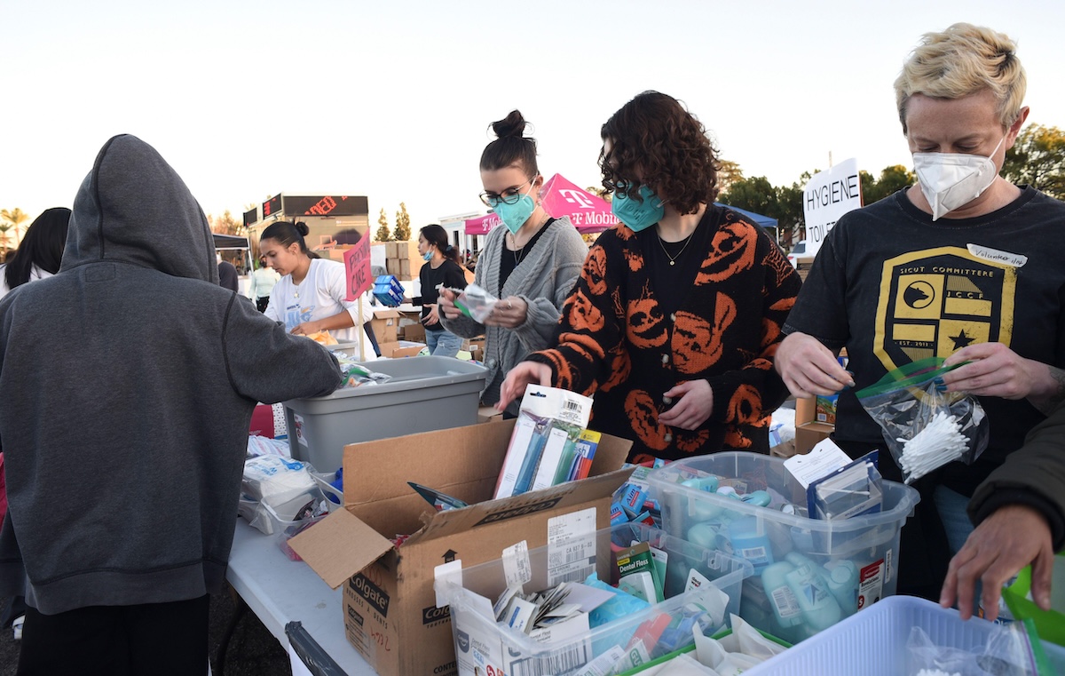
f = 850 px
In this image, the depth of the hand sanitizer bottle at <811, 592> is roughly 1.06 metres.
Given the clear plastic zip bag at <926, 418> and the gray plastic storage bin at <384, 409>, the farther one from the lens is the gray plastic storage bin.
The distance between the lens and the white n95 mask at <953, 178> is 1.21 metres.
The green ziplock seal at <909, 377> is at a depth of 1.13 metres.
